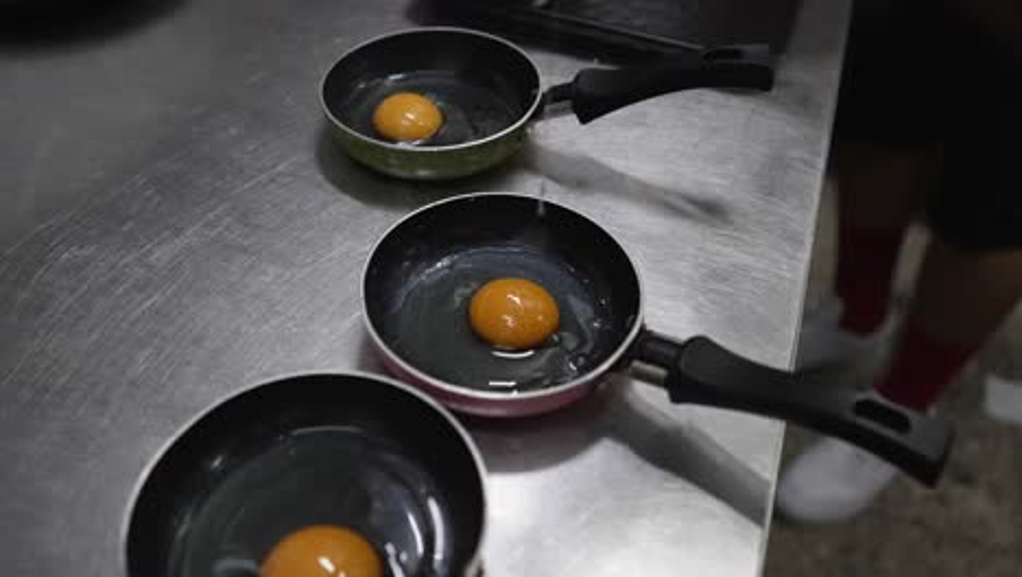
For the log: distance between the black pan handle at 800,403 and the frying pan at 586,333, in mm?
=> That's roughly 110 mm.
The frying pan at 586,333 length, in mm?
=> I'd say 276 mm.
how long the black pan handle at 800,403 is, in mm?
=> Best guess, 132 mm.
camera to the black pan handle at 800,403 distance pls
Use mm.
=> 550 mm or so.
Where along the depth axis is the frying pan at 586,333, counting from the camera, in mm?
=> Close to 616 mm.
